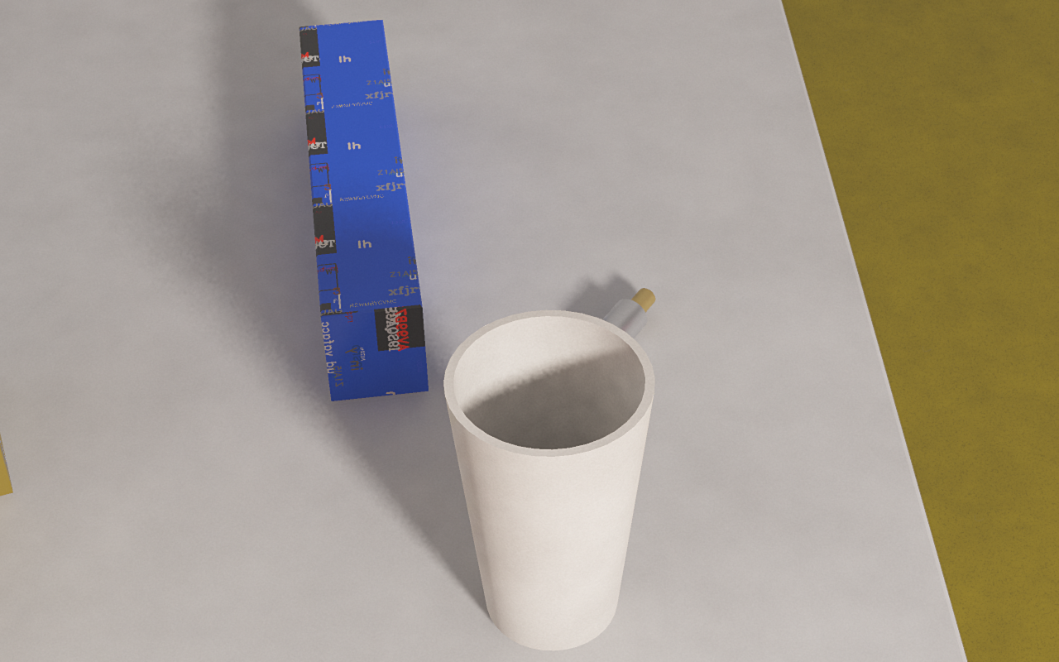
What depth would a depth sensor at the camera report for the cup near column 550, row 497?
Answer: 563 millimetres.
What is the distance between the box near column 361, row 215 and the cup near column 550, row 497, measured point to point?
Answer: About 209 millimetres apart.
Can you tell how far the box near column 361, row 215 is from the camera?
Answer: The depth is 732 millimetres.
what is distance of the spot at pixel column 406, row 501 to the camera
Answer: 679 millimetres from the camera.
Where along the depth axis is the spot at pixel column 723, row 311, counting from the camera?
Answer: About 754 millimetres from the camera.
The spot at pixel column 517, row 319 is how far from the camera?
Answer: About 594 millimetres.
Tell me the distance from the viewpoint to the spot at pixel column 628, row 398.
Answer: It's 594 millimetres away.
